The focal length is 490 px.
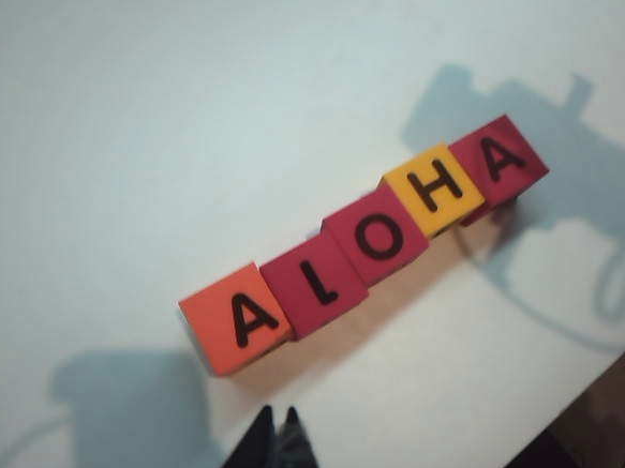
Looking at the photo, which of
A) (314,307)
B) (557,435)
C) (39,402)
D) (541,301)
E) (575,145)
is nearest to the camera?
(314,307)

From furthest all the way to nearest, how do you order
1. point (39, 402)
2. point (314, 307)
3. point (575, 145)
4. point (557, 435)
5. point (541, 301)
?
point (557, 435), point (575, 145), point (541, 301), point (39, 402), point (314, 307)

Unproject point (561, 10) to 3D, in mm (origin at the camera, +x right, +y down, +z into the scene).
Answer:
(219, -198, 424)

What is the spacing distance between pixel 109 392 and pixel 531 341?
28.8 centimetres

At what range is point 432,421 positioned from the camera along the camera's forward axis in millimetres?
324

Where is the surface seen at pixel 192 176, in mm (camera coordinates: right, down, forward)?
(-90, -44, 368)

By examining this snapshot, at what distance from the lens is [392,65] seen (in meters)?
0.402

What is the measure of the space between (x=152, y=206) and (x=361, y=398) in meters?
0.202

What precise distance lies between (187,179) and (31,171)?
0.113 m

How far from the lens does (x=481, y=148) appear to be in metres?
0.325

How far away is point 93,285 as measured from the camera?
343 millimetres

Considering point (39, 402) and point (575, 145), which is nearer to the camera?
point (39, 402)

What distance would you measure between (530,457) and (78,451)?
0.846m

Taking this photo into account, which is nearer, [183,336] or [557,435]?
[183,336]

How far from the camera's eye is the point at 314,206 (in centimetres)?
36.5

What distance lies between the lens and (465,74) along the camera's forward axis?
1.319 feet

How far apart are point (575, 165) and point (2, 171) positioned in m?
0.436

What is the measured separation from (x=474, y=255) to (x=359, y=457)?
162mm

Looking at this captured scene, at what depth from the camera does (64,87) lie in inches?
15.18

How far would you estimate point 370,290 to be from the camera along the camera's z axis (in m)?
0.348

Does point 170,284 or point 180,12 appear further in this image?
point 180,12

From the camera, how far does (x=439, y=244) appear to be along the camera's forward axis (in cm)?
35.9

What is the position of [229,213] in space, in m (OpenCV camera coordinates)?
(-0.061, -0.015, 0.361)
